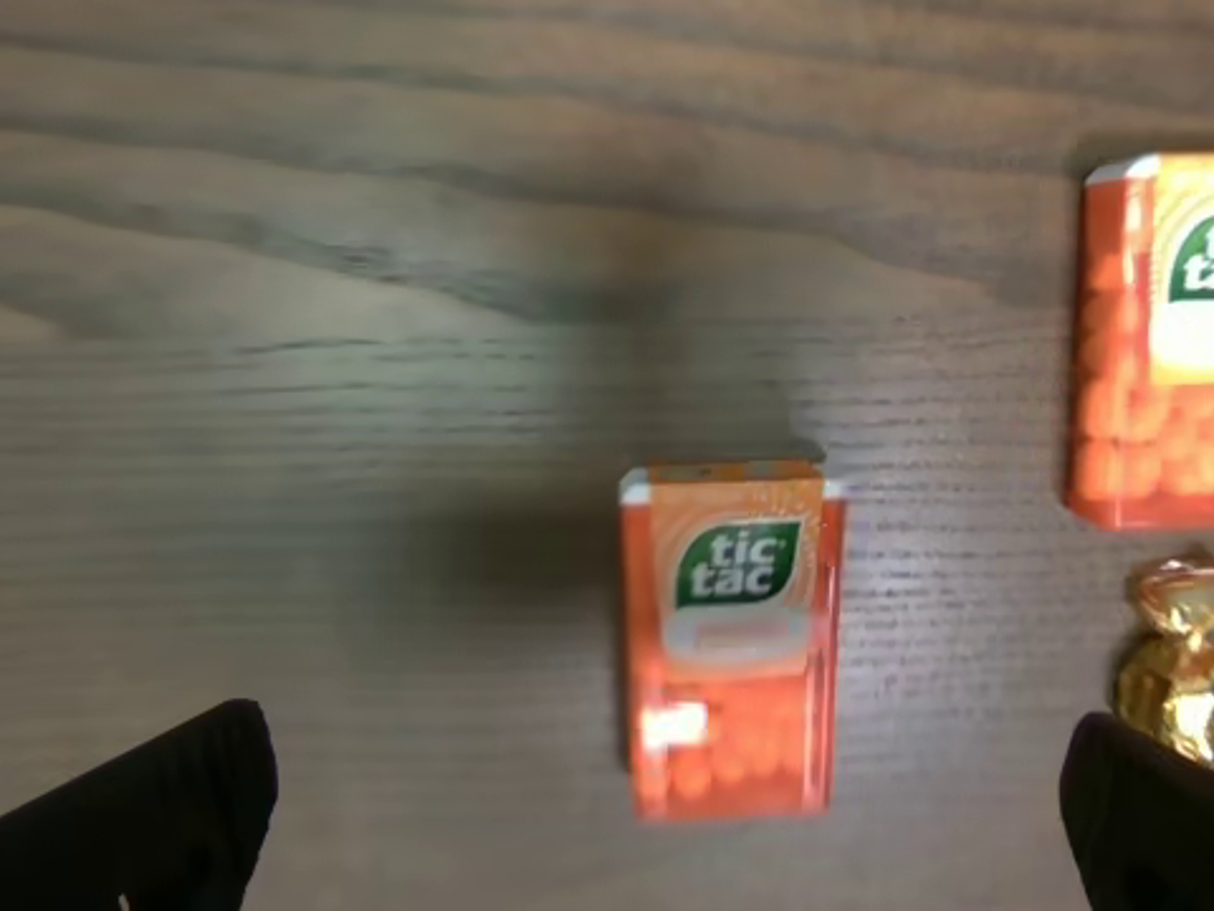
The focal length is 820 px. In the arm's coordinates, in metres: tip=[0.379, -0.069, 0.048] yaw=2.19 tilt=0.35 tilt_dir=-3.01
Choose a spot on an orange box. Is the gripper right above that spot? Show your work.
Orange box: pixel (727, 641)
Spot straight below the gripper: (625, 628)
Offset right in the picture ≈ 0.018 m
Offset up in the picture ≈ -0.003 m
Picture right, in the arm's axes = (cos(yaw), sin(yaw)) = (cos(2.19), sin(2.19)) = (-0.580, 0.814)
Picture up, in the arm's axes = (-sin(yaw), cos(yaw)) = (-0.814, -0.580)
Move = offset right × picture right + offset up × picture up = 0.018 × (-0.580, 0.814) + (-0.003) × (-0.814, -0.580) = (-0.008, 0.016) m
Target = tip + move = (0.379, -0.069) + (-0.008, 0.016) = (0.371, -0.053) m
Distance to move = √((-0.008)² + 0.016²) = 0.018 m
Lined up (within 0.02 m)? 0.018 < 0.02, so yes
